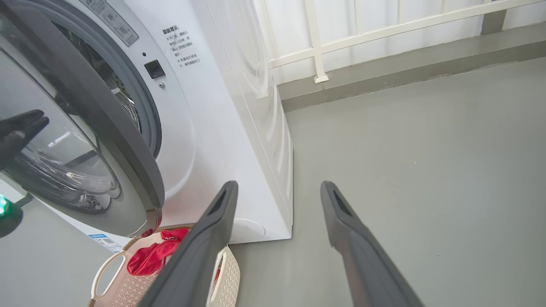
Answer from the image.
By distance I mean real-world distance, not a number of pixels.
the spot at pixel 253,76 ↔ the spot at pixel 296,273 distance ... 44.3 cm
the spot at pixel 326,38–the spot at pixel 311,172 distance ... 72.9 cm
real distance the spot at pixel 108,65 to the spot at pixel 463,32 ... 148.0 cm
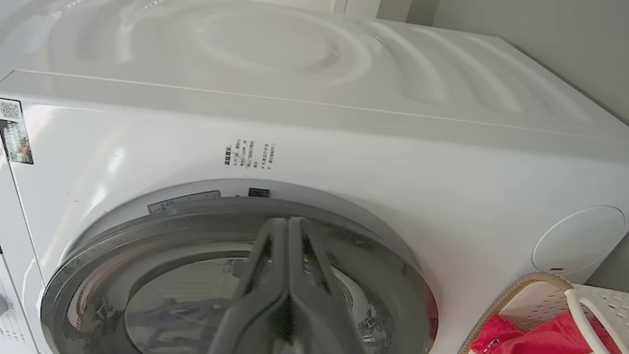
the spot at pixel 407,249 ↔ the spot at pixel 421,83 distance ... 20.4 cm
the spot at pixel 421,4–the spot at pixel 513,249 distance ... 73.7 cm
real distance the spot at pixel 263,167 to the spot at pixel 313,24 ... 34.1 cm
